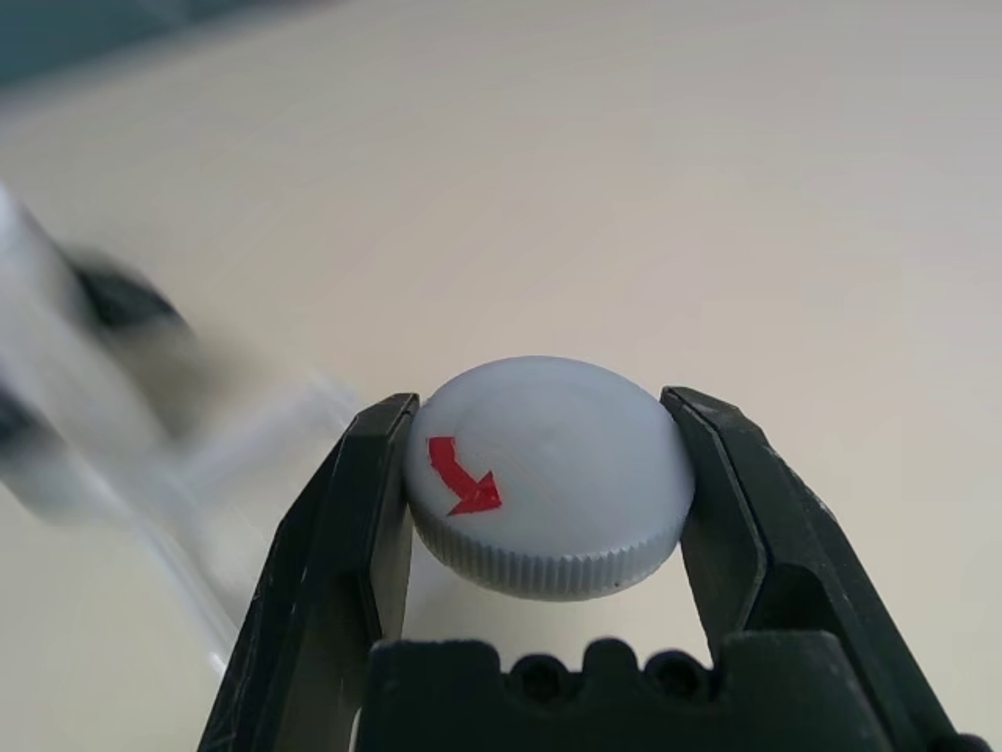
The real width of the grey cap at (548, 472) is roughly 1.9in.
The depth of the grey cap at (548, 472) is 4.0in.
